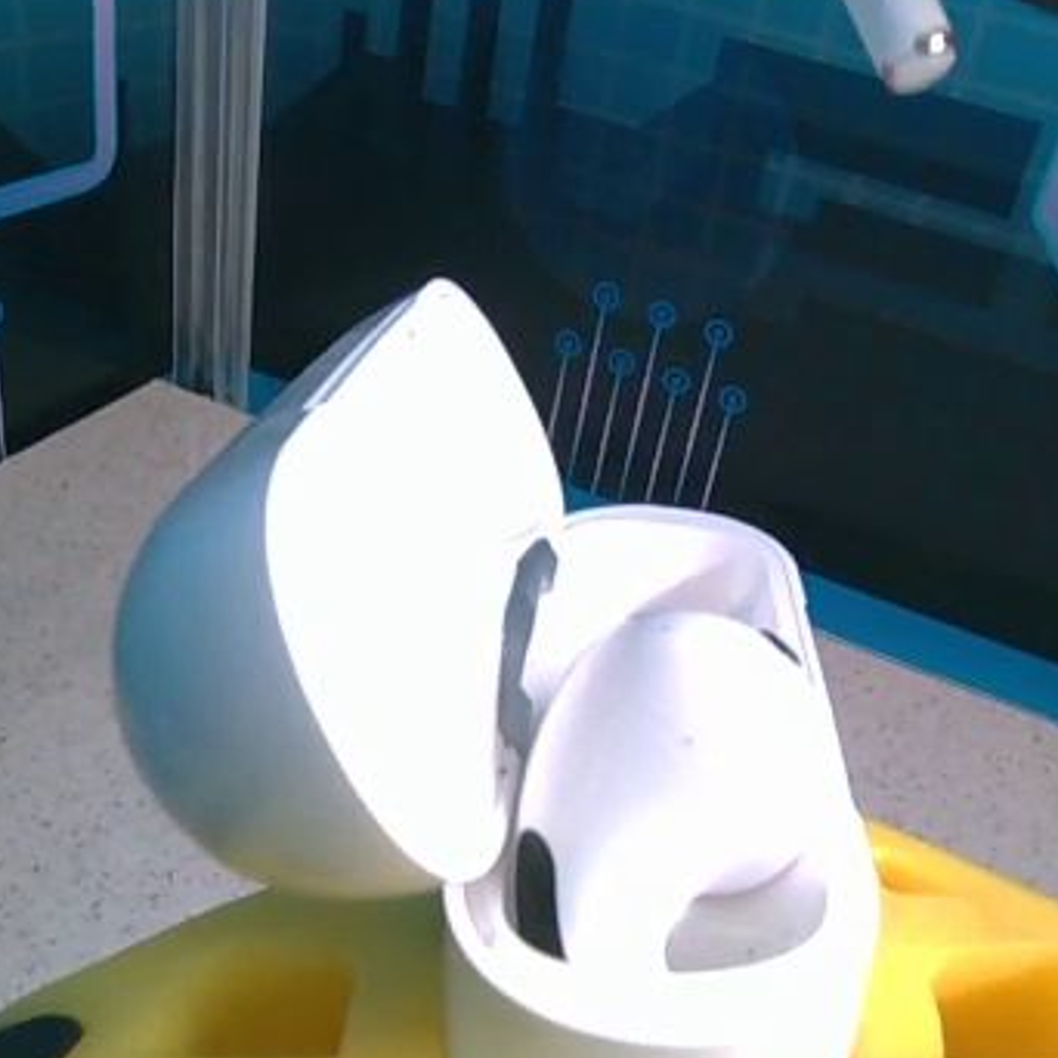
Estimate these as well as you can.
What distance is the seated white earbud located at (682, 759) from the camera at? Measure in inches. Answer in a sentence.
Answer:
From where the picture was taken, the seated white earbud located at (682, 759) is about 2.2 in away.
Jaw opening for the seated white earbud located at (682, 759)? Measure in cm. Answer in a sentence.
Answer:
The breadth of the seated white earbud located at (682, 759) is about 1.5 cm.
